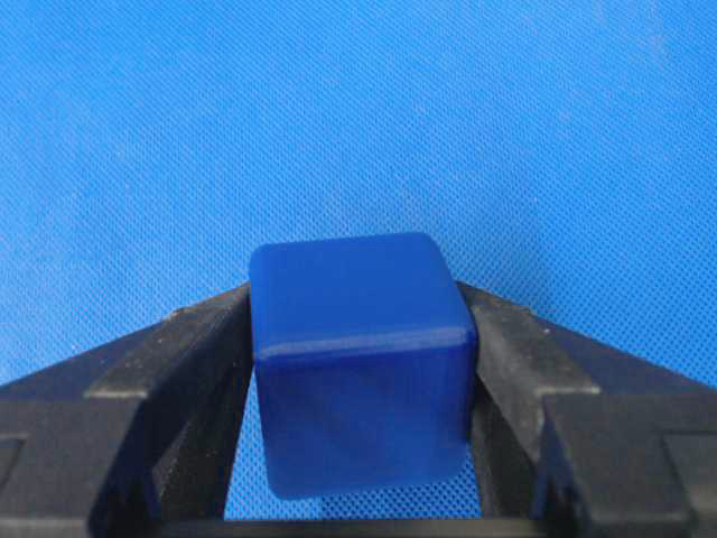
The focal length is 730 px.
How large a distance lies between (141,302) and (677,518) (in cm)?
14.7

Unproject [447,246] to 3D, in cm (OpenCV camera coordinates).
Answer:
(2.5, -0.9, 19.4)

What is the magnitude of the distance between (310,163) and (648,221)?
9.2 cm

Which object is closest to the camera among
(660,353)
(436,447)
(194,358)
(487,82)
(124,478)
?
(124,478)

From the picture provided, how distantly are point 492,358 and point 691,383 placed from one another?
3.6 cm

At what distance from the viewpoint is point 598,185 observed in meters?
0.197

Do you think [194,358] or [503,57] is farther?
[503,57]

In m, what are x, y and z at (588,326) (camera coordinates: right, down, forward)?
(0.060, 0.012, 0.187)

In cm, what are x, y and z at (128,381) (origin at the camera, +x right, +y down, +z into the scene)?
(-3.0, 1.4, 9.7)

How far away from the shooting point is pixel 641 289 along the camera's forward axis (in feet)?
0.619

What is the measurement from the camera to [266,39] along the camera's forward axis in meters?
0.213

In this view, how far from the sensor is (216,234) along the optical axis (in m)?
0.197

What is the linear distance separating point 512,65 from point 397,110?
0.118 feet

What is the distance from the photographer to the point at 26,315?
0.629 ft

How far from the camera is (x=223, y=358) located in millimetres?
127

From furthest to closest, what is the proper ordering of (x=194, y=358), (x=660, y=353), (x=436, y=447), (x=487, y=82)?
(x=487, y=82) > (x=660, y=353) > (x=436, y=447) > (x=194, y=358)

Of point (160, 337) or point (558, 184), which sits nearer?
point (160, 337)

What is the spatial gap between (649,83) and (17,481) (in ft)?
0.623

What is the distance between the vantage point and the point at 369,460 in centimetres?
13.3

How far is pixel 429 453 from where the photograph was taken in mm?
134

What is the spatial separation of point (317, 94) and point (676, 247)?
0.106 meters

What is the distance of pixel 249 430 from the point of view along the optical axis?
183 millimetres

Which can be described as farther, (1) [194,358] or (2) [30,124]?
(2) [30,124]
